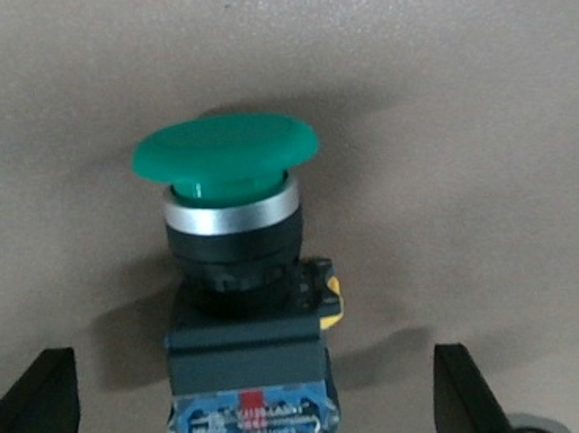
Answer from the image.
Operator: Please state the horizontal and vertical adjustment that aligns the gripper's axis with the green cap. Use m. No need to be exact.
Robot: 0.01 meters to the left, 0.06 meters up
